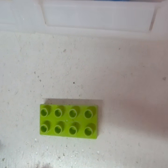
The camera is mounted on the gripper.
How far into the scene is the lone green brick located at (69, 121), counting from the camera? Approximately 6.5 inches.
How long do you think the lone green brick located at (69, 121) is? Approximately 2.5 inches.
